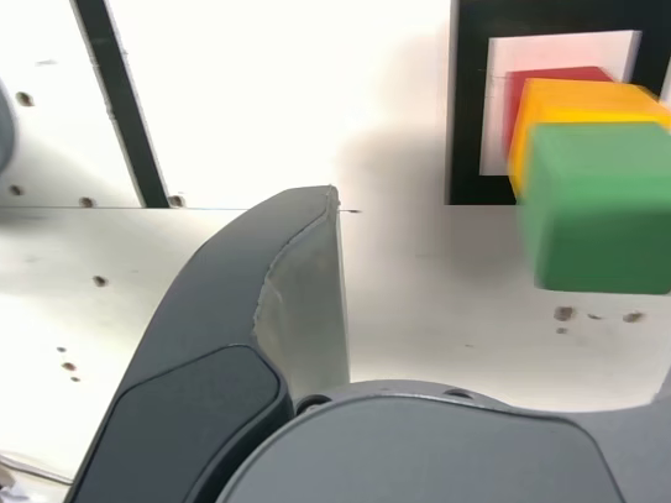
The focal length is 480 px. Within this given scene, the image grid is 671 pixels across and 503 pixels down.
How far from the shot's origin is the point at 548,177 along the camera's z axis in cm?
13.7

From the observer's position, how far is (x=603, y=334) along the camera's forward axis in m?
0.305

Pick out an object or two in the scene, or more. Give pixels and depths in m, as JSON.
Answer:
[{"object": "green cube", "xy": [608, 204], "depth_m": 0.129}, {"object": "yellow cube", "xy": [583, 101], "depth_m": 0.163}]

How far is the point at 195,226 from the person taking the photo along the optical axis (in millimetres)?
309

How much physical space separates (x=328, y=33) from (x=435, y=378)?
0.244 metres

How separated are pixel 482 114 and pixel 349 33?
77 millimetres

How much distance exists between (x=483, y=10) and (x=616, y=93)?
0.075 m

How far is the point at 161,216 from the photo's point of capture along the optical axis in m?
0.309

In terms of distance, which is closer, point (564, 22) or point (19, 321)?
point (564, 22)

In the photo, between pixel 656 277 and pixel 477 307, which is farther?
pixel 477 307

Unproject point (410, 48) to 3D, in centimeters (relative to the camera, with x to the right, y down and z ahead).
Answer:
(3.6, -9.7, 22.8)

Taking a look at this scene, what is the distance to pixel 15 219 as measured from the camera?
0.331 meters

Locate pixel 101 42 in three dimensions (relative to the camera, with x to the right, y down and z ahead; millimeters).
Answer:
(-124, -111, 250)

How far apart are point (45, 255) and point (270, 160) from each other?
19.5 cm

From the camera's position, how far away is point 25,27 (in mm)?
252

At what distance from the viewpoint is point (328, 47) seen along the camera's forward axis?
0.234 meters

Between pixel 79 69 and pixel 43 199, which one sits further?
pixel 43 199

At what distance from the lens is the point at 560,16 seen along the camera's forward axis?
0.211 metres
